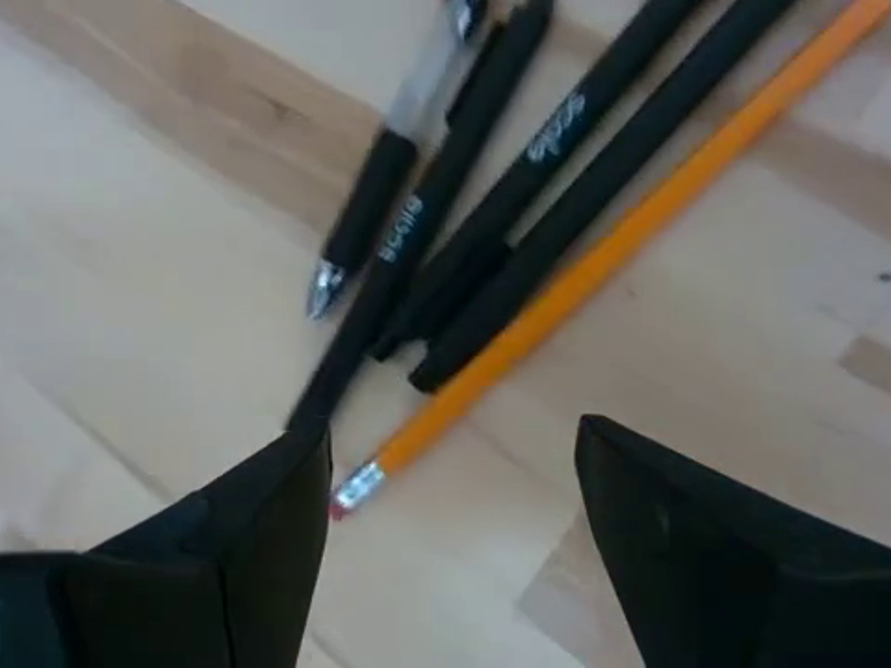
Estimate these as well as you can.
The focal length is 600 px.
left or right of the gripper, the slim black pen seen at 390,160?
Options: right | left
left
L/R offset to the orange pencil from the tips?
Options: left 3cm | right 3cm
right 3cm
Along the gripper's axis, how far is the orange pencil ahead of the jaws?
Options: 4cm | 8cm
4cm
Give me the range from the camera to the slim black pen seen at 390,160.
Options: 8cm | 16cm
16cm
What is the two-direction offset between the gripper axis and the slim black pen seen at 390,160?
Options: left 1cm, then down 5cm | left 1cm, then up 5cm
left 1cm, then up 5cm
